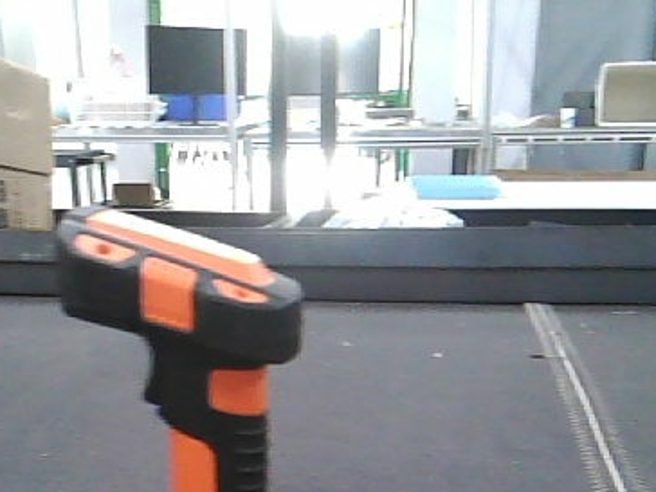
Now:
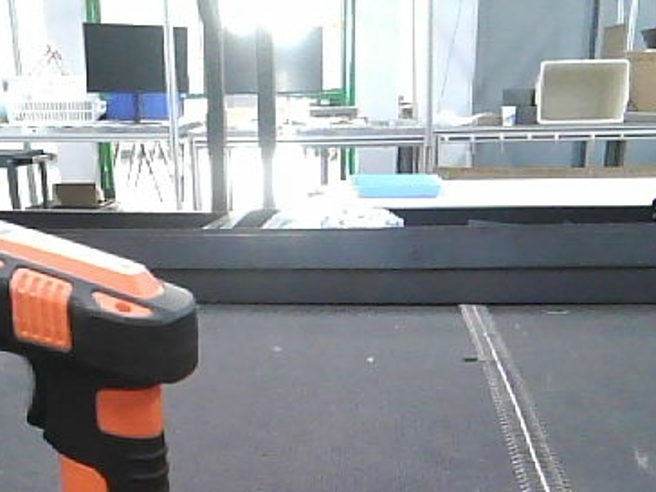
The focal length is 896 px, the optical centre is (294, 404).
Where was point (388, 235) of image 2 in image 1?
[453, 234]
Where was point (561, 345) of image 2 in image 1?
[628, 343]
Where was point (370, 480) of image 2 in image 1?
[443, 467]
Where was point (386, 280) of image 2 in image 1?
[451, 278]
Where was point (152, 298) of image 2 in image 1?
[265, 285]
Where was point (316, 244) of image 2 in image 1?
[383, 242]
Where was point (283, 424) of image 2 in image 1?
[356, 414]
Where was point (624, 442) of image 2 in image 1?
out of view
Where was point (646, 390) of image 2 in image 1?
out of view
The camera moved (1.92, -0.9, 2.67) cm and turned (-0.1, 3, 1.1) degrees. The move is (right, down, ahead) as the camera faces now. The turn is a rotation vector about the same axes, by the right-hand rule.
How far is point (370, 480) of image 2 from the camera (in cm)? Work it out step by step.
Match in image 1: (443, 467)
Lens distortion: small
Corrected for the turn = (443, 467) rotated by (0.1, -3, -1.1) degrees = (396, 463)
Shift in x = 396 - 370 = 26 px
Pixels from centre = 396 - 294 = 102 px
Depth = (focal length × move right - pixels from centre × move ahead) / shift = (896 × 1.92 - 102 × 2.67) / 26 = (1720.32 - 272.34) / 26 = 1447.98 / 26 = 55.7 cm
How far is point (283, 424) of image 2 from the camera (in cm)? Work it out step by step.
Match in image 1: (356, 414)
Lens distortion: small
Corrected for the turn = (356, 414) rotated by (0.1, -3, -1.1) degrees = (309, 412)
Shift in x = 309 - 283 = 26 px
Pixels from centre = 309 - 294 = 15 px
Depth = (focal length × move right - pixels from centre × move ahead) / shift = (896 × 1.92 - 15 × 2.67) / 26 = (1720.32 - 40.05) / 26 = 1680.27 / 26 = 64.6 cm
